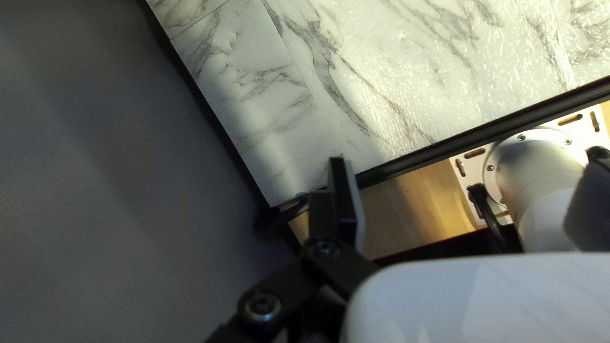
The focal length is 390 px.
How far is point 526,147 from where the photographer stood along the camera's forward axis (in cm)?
49.9

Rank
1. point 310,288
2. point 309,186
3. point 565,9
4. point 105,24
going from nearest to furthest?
point 310,288 < point 565,9 < point 105,24 < point 309,186

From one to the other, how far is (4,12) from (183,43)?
22.6cm

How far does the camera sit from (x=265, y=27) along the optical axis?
1.821 feet

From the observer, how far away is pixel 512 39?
19.46 inches

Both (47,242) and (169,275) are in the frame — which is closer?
(47,242)

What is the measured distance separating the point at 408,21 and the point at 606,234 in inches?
17.20

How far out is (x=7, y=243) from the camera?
333 mm

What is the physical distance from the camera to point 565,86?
50.2cm

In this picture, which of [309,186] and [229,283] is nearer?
[229,283]

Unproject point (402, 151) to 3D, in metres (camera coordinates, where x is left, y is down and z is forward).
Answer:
(-0.141, -0.028, 0.584)

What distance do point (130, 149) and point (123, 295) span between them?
179 millimetres

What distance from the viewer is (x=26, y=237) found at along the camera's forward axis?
34.8 cm

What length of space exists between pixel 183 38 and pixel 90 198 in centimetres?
28.6

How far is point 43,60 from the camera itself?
0.427 metres

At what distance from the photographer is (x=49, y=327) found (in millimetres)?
338

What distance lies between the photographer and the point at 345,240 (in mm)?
112

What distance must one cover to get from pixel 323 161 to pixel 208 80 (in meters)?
0.215

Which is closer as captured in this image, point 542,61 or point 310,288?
point 310,288

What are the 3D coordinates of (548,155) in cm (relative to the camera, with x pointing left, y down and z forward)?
(-27.7, -1.8, 46.0)

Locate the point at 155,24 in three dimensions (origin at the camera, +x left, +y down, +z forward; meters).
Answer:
(0.222, -0.218, 0.590)

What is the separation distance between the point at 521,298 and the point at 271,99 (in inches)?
21.49

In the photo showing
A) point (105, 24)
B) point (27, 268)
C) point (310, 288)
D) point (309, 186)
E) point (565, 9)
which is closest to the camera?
point (310, 288)
